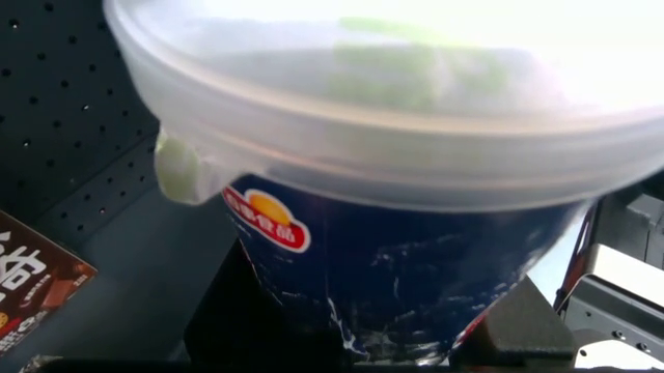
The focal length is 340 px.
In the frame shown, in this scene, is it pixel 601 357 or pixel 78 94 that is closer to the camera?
pixel 78 94

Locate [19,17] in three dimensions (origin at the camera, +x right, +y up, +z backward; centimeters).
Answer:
(-21.4, 11.9, -23.4)

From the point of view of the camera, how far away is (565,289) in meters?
0.43

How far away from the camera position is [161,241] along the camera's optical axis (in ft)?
1.10

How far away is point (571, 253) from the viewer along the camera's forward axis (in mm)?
463

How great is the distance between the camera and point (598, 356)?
0.37m

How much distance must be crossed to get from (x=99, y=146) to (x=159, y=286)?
14.1 cm

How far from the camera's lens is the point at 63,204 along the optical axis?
0.31 m

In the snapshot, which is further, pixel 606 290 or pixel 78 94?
pixel 606 290

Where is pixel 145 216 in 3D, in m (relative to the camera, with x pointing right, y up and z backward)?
(-0.193, -0.027, -0.356)

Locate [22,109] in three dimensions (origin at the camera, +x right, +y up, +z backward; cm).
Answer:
(-23.3, 6.1, -25.6)

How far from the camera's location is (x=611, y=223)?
0.45 meters

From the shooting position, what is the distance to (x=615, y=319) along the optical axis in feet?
1.29

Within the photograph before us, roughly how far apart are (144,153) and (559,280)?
528mm

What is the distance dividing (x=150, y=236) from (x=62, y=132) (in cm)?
12.0

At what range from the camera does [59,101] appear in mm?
274

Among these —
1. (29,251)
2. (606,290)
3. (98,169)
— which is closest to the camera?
(29,251)

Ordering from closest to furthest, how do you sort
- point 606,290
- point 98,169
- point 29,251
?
point 29,251 < point 98,169 < point 606,290

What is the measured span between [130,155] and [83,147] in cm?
4.4

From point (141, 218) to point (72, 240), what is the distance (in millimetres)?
63

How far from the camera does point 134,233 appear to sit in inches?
13.51

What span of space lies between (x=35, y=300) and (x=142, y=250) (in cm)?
8.6
